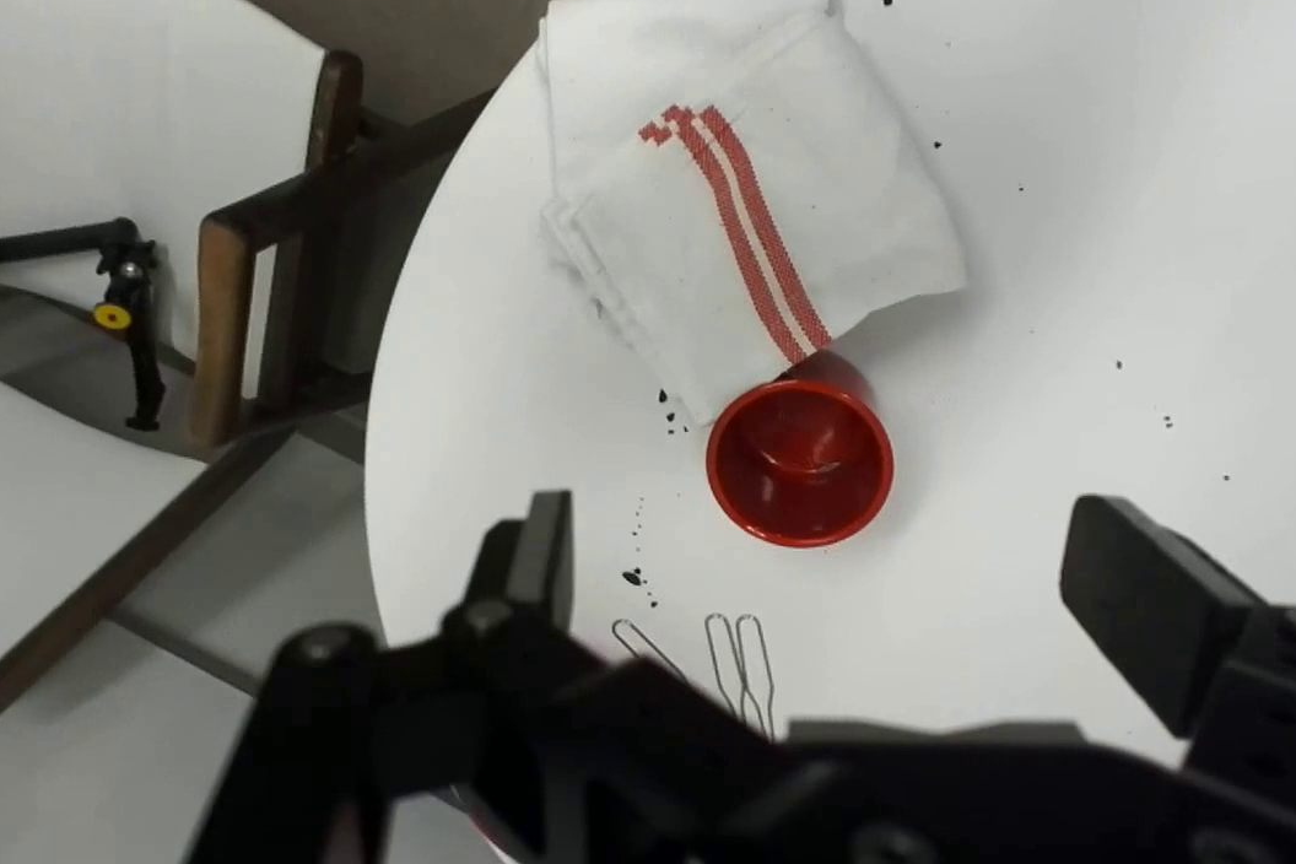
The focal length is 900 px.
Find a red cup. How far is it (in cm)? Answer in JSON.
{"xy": [800, 466], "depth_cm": 53.4}
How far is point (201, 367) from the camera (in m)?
0.821
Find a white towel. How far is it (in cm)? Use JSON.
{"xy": [746, 217], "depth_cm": 44.7}
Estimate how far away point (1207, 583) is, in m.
0.127
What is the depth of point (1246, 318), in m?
0.452
